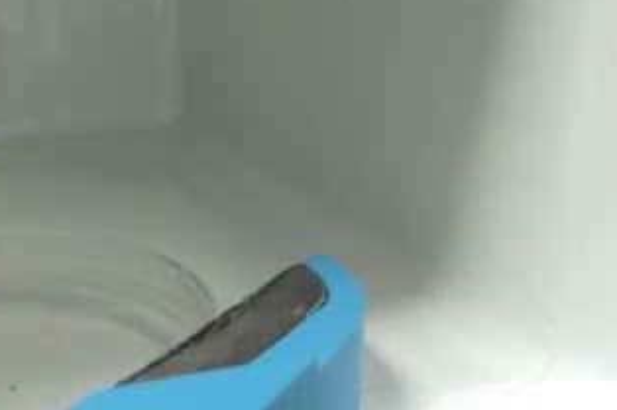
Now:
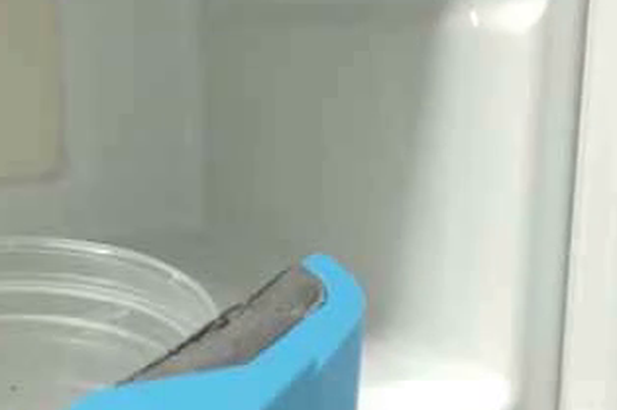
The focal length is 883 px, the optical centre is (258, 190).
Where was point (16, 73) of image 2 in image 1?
out of view
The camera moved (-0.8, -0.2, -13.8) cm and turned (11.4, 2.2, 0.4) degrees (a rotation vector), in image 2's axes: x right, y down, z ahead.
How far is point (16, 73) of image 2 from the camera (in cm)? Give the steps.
Match in image 1: out of view, so can't triangulate
Depth ≈ 45.4 cm
